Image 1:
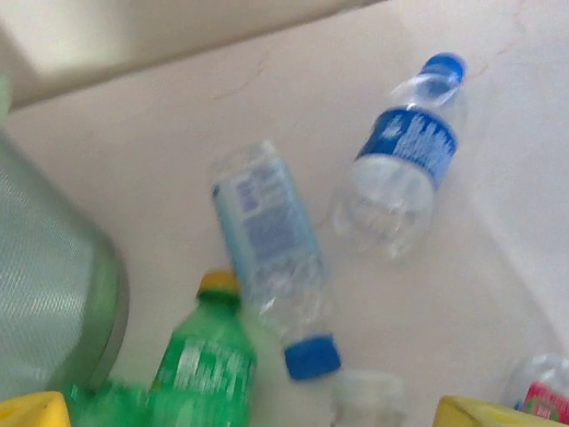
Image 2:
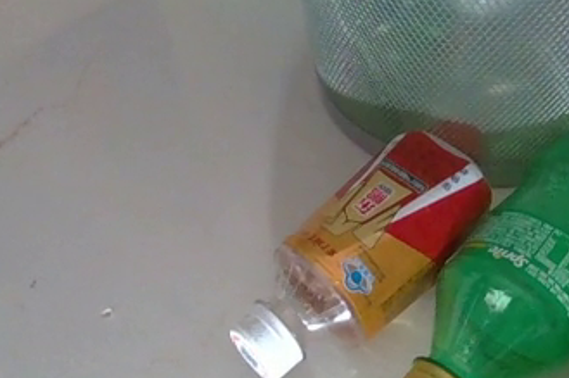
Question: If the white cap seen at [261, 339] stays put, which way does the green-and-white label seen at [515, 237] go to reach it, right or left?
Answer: Left.

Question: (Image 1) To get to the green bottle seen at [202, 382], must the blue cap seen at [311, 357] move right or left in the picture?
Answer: Left.

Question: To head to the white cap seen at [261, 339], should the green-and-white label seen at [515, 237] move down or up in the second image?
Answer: Down.

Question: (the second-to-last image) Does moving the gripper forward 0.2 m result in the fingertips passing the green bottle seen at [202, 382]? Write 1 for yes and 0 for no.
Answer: 1

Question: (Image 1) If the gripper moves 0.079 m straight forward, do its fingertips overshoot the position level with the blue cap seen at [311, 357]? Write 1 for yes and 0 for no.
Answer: 0

